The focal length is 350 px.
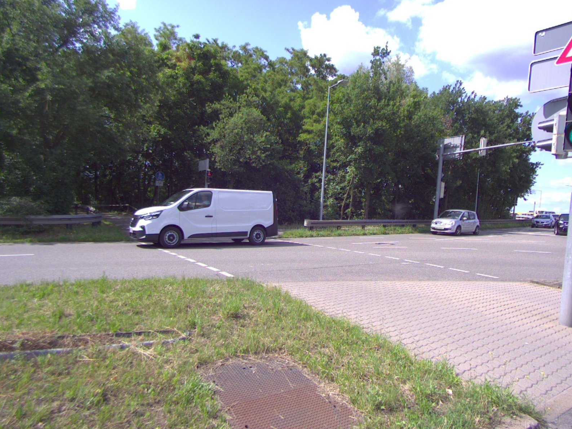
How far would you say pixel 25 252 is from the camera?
888 cm

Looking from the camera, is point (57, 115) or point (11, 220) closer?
point (11, 220)

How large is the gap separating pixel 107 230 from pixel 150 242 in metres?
2.99

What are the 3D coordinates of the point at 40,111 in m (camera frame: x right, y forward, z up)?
(-9.63, 14.36, 3.87)

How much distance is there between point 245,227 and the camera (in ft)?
41.8

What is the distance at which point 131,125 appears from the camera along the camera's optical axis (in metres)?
17.9

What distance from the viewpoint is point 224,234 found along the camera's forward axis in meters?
12.3

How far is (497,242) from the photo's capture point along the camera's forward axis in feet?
51.1

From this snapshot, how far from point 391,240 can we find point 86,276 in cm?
1260

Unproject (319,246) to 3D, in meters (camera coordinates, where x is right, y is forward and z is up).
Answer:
(1.14, 12.01, -1.05)

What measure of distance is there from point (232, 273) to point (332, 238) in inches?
399

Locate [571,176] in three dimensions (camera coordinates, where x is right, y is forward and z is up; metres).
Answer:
(3.89, 4.69, 0.50)

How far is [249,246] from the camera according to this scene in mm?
11823

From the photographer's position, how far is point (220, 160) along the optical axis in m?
19.7

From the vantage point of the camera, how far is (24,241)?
11473mm

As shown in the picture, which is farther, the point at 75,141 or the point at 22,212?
the point at 75,141

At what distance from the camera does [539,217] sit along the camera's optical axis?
3712 cm

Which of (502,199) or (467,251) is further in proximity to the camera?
(502,199)

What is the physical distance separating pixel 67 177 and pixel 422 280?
14100mm

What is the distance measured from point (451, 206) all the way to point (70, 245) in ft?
111

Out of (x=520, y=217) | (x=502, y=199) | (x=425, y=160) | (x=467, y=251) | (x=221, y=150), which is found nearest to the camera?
(x=467, y=251)

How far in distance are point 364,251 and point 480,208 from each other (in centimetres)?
3750

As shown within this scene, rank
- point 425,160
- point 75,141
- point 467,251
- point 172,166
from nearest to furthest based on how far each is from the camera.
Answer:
point 467,251 → point 75,141 → point 172,166 → point 425,160
